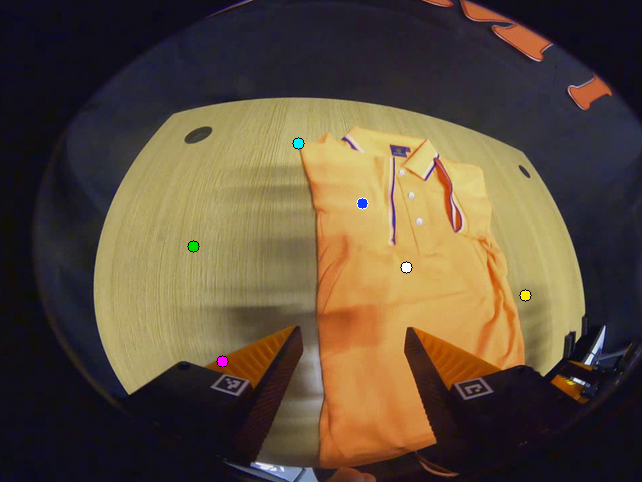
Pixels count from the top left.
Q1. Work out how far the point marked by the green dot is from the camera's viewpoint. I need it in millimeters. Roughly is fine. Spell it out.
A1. Two hundred thirty-four millimetres.

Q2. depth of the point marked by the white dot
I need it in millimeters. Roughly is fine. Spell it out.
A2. Two hundred thirty-seven millimetres.

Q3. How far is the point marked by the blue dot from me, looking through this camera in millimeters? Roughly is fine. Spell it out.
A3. Two hundred sixty-nine millimetres.

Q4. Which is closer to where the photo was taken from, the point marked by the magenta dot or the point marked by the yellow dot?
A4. The point marked by the magenta dot.

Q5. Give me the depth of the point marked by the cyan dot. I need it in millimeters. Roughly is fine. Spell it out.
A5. Three hundred twenty millimetres.

